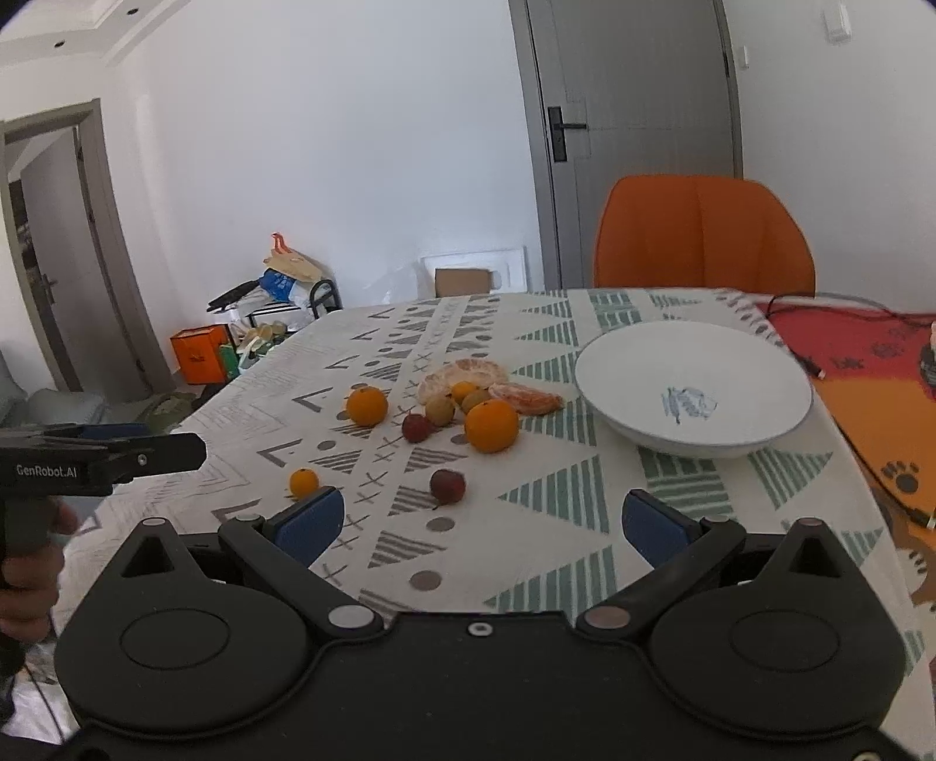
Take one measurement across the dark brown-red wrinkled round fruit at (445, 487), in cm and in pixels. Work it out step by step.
Physical size ≈ 2.5 cm
Edges: (430, 487), (465, 487)
Apparent size = 465 − 430 = 35 px
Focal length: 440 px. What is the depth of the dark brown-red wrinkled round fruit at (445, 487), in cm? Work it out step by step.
Depth = focal length × physical size / apparent size = 440 × 2.5 / 35 = 31.4 cm
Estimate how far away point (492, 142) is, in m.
1.581
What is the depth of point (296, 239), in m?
1.931
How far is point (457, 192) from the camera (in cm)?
171.7
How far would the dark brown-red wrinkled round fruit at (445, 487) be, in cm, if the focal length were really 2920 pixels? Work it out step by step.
Depth = focal length × physical size / apparent size = 2920 × 2.5 / 35 = 208.6 cm
